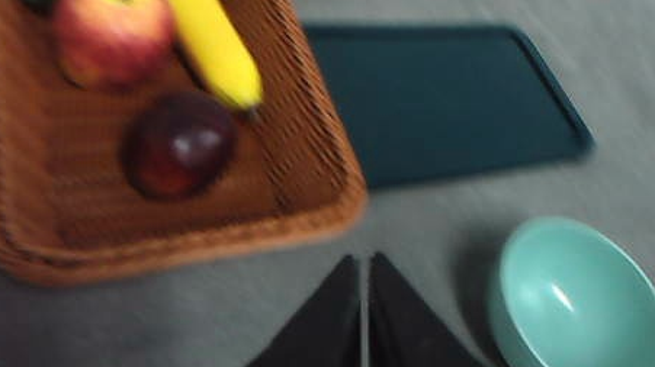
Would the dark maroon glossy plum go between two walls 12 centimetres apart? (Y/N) Y
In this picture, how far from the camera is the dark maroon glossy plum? 35.8 centimetres
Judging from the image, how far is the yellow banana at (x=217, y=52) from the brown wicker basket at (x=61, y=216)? 13.7 centimetres
